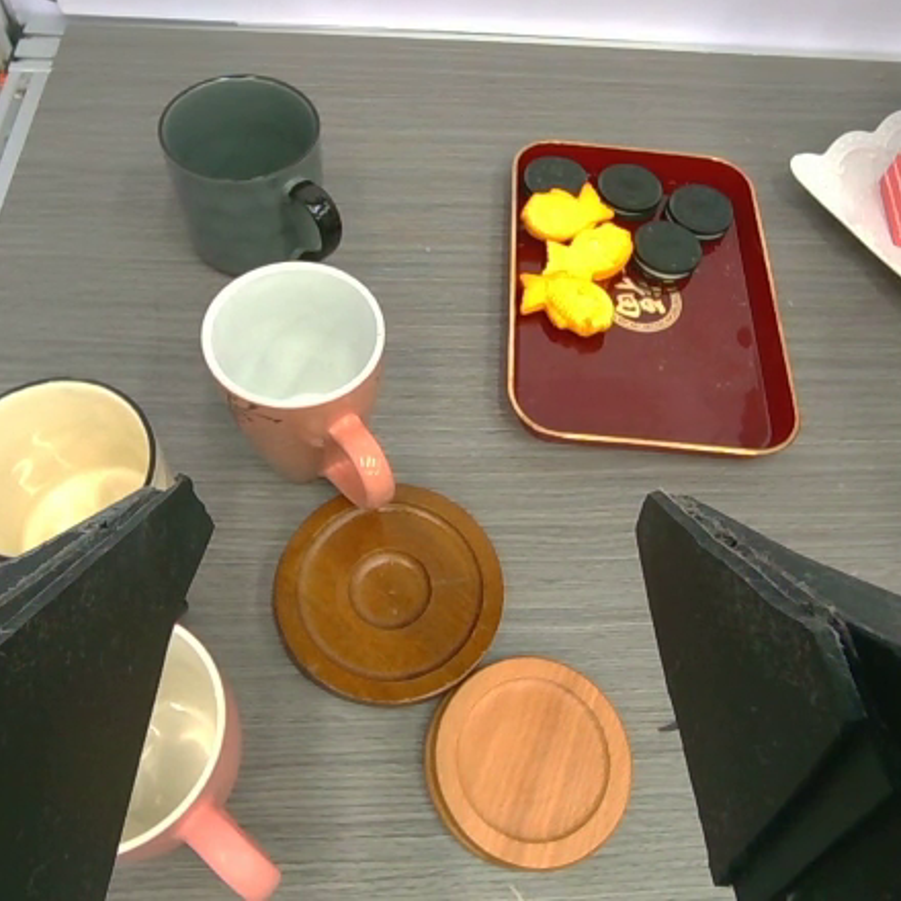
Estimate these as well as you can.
Query: For a vector drawn from the pink mug at x=295, y=328 to the cream mug at x=54, y=451 in image coordinates, does its horizontal component point right or left?
Result: Left
Query: If the arm must stay on the far side of the dark green mug at x=240, y=134 from the cream mug at x=54, y=451, which side of the dark green mug at x=240, y=134 should it be on, left or right?
Result: Right
Query: Would the dark green mug at x=240, y=134 sit on the right once the photo is rotated through 180 degrees?
Result: Yes
Query: Suppose the pink mug at x=295, y=328 stays put and the gripper edges left from the camera's view. Does the gap between them shrink?
Result: Yes
